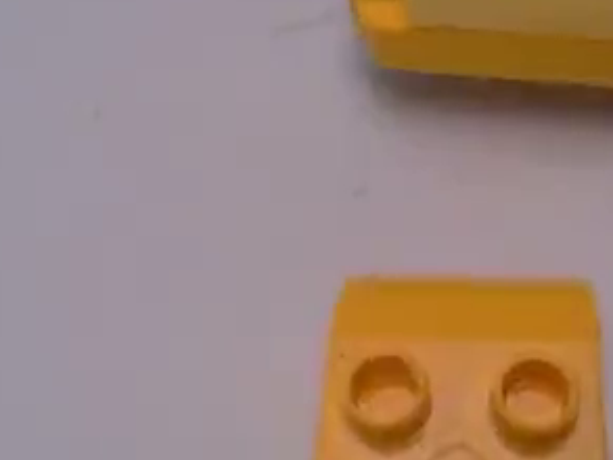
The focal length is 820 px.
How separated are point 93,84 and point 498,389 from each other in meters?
0.106

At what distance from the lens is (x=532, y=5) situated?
0.375ft

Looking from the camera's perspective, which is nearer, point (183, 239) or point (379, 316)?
point (379, 316)

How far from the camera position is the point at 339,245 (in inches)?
5.09

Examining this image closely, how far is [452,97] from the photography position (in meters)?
0.140

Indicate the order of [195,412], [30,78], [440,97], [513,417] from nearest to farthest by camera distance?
[513,417]
[195,412]
[440,97]
[30,78]

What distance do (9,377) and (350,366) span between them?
0.062 metres

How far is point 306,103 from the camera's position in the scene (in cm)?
14.7

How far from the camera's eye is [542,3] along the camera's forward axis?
114mm

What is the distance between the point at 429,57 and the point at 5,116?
8.2 centimetres

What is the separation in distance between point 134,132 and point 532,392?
3.59 inches

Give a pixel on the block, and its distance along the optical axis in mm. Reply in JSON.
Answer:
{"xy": [459, 448], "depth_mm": 86}

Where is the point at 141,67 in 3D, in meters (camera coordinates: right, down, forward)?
(-0.030, -0.030, 0.161)

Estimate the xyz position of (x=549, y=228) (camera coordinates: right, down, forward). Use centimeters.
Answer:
(3.7, 0.0, 12.2)

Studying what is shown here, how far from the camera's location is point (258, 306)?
12.7 cm

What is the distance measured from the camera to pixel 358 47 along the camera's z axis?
151mm

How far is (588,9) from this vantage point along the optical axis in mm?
112

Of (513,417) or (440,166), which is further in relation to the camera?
(440,166)
